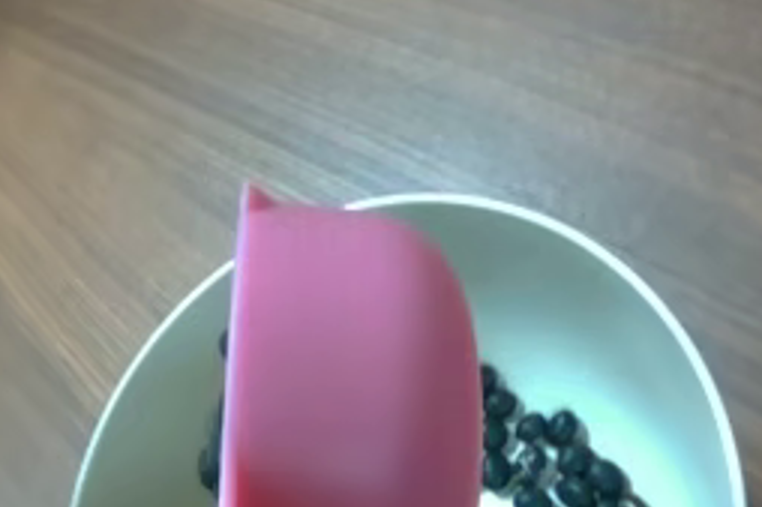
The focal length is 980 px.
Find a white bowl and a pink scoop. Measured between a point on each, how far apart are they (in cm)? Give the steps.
White bowl: at (580, 334), depth: about 24.6 cm
Pink scoop: at (352, 400), depth: about 13.0 cm
Offset across the image: about 7.1 cm
Depth offset = 24.6 - 13.0 = 11.6 cm
Total distance = sqrt(offset across the image^2 + depth offset^2) = sqrt(7.1^2 + 11.6^2) = 13.6 cm
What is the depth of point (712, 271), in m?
0.306
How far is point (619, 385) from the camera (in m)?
0.245
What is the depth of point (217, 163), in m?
0.456
